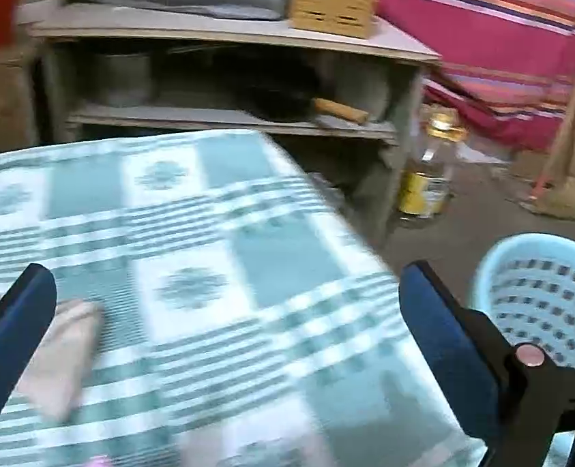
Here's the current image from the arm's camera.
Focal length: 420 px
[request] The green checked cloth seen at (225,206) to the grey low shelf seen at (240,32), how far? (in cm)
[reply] 42.1
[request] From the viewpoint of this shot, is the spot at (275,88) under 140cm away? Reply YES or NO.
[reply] YES.
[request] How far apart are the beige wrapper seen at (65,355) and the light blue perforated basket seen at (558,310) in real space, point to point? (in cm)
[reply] 48.1
